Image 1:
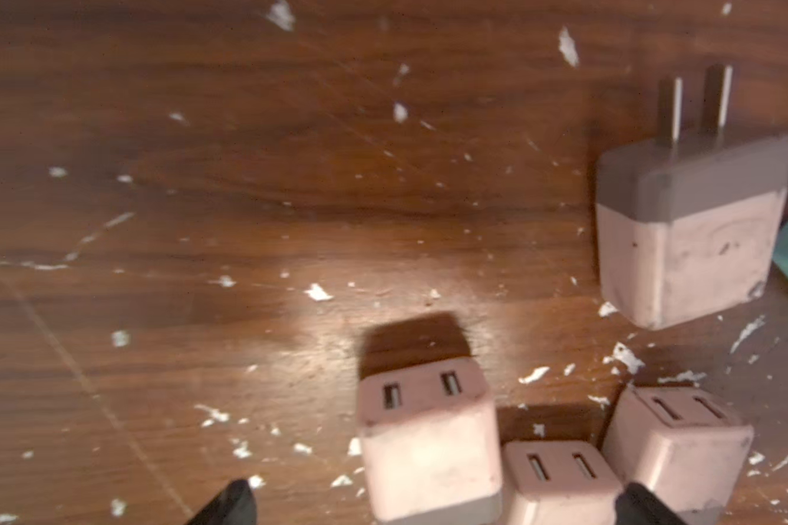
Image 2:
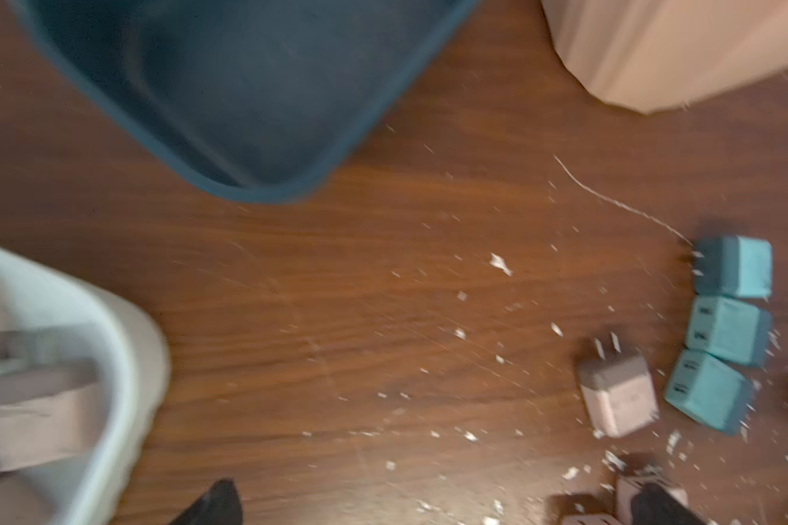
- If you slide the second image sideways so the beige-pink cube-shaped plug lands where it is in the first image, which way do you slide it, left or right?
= left
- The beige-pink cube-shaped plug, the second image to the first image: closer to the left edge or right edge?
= left edge
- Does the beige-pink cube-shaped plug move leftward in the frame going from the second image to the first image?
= yes
